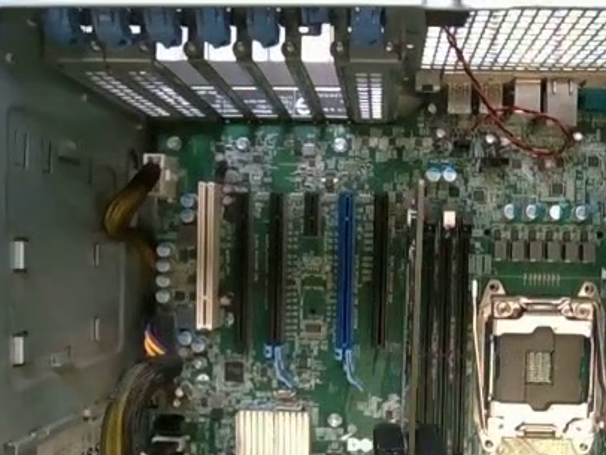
Q1. If I'm looking through this camera, how far away is the spot at (117, 103)? Use centimetres. Format: JSON
A1. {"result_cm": 32.8}

Q2. If I'm looking through this camera, how far away is the spot at (454, 55)? Use centimetres. Format: JSON
A2. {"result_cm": 28.9}

Q3. If I'm looking through this camera, how far away is the spot at (70, 248)? Use centimetres. Format: JSON
A3. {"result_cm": 28.4}

Q4. If I'm looking through this camera, how far away is the spot at (396, 327)? Use centimetres. Format: JSON
A4. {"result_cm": 34.2}

Q5. If I'm looking through this camera, how far away is the spot at (600, 328)? Use centimetres. Format: JSON
A5. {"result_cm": 32.2}

Q6. If I'm looking through this camera, how far away is the spot at (233, 214)? Use centimetres. Format: JSON
A6. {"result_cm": 35.8}

Q7. Estimate the distance from the camera to the spot at (182, 409). Use centimetres. Format: JSON
A7. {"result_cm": 35.7}

Q8. The spot at (70, 248) from the spot at (454, 55), distance? Use centimetres. Format: JSON
A8. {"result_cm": 20.5}

